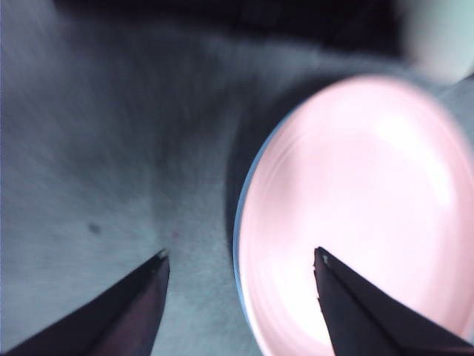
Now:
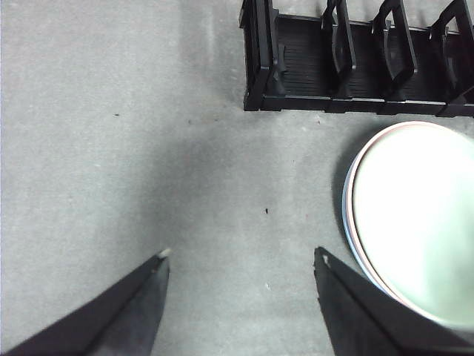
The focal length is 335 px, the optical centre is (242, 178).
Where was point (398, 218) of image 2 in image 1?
[324, 235]
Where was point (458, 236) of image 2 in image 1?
[404, 259]
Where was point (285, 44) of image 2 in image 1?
out of view
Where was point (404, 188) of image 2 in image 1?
[340, 186]
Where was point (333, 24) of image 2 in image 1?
out of view
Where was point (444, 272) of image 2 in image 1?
hidden
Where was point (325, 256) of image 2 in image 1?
on the gripper
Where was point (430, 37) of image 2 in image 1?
out of view
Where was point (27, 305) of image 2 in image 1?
out of view
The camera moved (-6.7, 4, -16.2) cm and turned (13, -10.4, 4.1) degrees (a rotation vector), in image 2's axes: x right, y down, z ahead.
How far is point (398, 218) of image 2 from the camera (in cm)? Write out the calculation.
In image 1: (324, 235)
Lens distortion: small
With the camera's turn undone = (324, 235) rotated by (-13, 10.4, -4.1) degrees = (408, 316)
Shift in y = 316 − 218 = 98 px
Pixels from centre = 316 − 178 = 138 px
Depth = (focal length × move down − pixels from centre × move ahead) / shift = (335 × 4 − 138 × (-16.2)) / 98 = (1340 − (-2235.6)) / 98 = 3575.6 / 98 = 36.5 cm
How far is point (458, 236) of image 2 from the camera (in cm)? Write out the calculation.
In image 1: (404, 259)
Lens distortion: small
With the camera's turn undone = (404, 259) rotated by (-13, 10.4, -4.1) degrees = (517, 345)
Shift in y = 345 − 236 = 109 px
Pixels from centre = 345 − 178 = 167 px
Depth = (focal length × move down − pixels from centre × move ahead) / shift = (335 × 4 − 167 × (-16.2)) / 109 = (1340 − (-2705.4)) / 109 = 4045.4 / 109 = 37.1 cm
